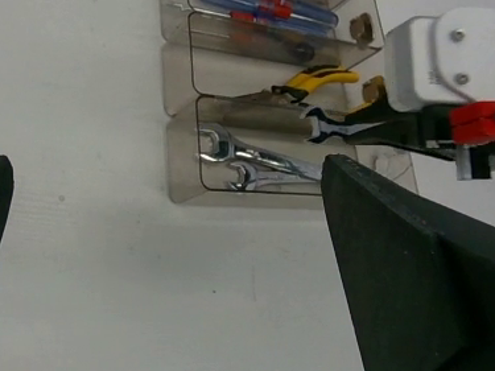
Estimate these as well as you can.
> The silver wrench at (227, 149): still ahead of the fingertips after they advance 45cm in the direction they face? Answer yes or no.
No
> Is the silver wrench at (227, 149) located at the right of the gripper, in this picture? Answer yes or no.
Yes
